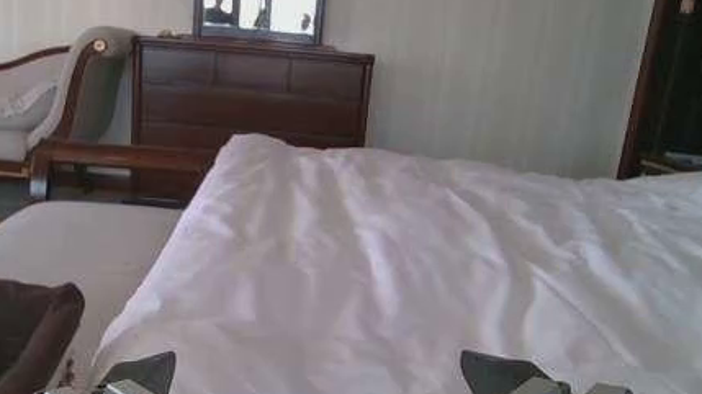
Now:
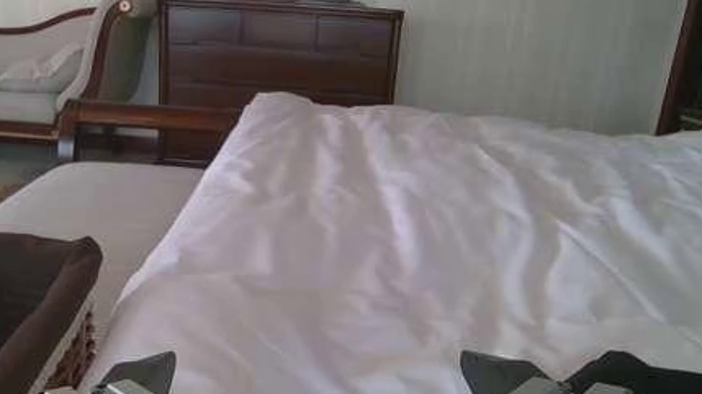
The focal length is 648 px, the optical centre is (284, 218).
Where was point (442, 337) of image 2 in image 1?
[423, 383]
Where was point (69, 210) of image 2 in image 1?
[42, 250]
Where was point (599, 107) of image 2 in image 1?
[563, 150]
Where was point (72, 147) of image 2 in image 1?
[45, 186]
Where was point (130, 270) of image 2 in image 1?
[109, 316]
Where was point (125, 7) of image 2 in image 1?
[99, 47]
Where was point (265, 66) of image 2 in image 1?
[239, 106]
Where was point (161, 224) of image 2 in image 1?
[136, 266]
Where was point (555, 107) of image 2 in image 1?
[521, 150]
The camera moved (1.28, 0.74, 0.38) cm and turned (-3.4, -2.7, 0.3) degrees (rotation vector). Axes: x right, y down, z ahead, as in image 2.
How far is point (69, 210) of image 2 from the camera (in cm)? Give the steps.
Match in image 1: (42, 250)
Lens distortion: small
Corrected for the turn = (42, 250) rotated by (3.4, 2.7, -0.3) degrees = (77, 212)
Disparity in x = 77 - 69 = 8 px, too small to triangulate
Estimated depth ≈ 126.5 cm
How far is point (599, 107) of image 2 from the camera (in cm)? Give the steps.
Match in image 1: (563, 150)
Lens distortion: small
Corrected for the turn = (563, 150) rotated by (3.4, 2.7, -0.3) degrees = (602, 107)
Disparity in x = 602 - 599 = 3 px, too small to triangulate
Estimated depth ≈ 348.4 cm
